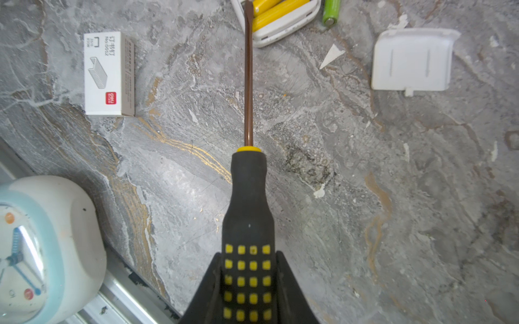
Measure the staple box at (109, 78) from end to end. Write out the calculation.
Actual span ~ 5.8 cm
Edge pixels: (108, 32), (110, 115)
Span in the image = sqrt((110 - 108)**2 + (115 - 32)**2) = 83 px
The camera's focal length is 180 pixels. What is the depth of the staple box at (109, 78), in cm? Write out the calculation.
Distance = focal length * actual span / span in the image = 180 * 5.8 / 83 = 12.6 cm
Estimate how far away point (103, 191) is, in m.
0.153
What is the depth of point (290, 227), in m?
0.137
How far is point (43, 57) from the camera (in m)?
0.158
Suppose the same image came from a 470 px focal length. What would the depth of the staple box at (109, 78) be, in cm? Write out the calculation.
Distance = focal length * actual span / span in the image = 470 * 5.8 / 83 = 32.8 cm
